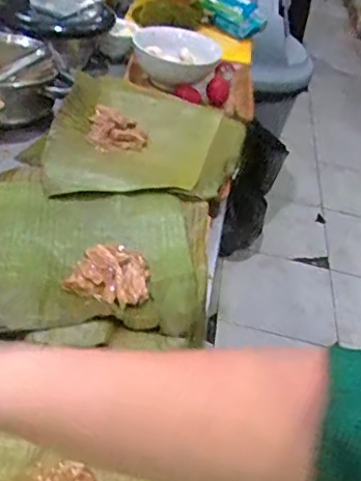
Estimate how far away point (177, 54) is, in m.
1.18
